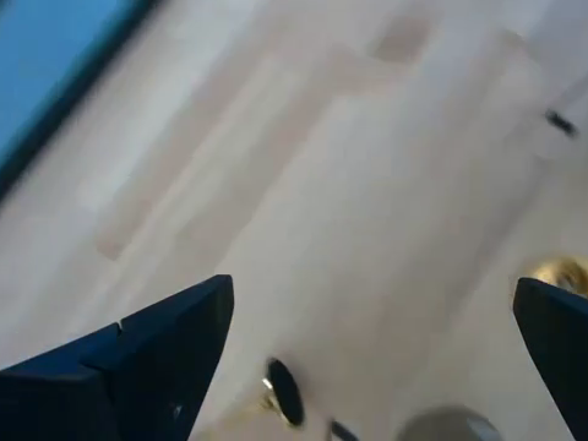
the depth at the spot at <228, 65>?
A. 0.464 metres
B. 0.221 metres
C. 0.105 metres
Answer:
A
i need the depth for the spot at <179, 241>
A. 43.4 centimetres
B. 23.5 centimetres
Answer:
A
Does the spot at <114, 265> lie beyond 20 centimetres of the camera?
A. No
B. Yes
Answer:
B
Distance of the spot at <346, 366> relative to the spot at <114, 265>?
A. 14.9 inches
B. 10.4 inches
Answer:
B
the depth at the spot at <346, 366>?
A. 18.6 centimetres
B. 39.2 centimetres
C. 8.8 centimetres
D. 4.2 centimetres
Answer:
B
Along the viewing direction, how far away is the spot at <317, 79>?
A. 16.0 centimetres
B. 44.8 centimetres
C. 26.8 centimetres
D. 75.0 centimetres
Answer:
B
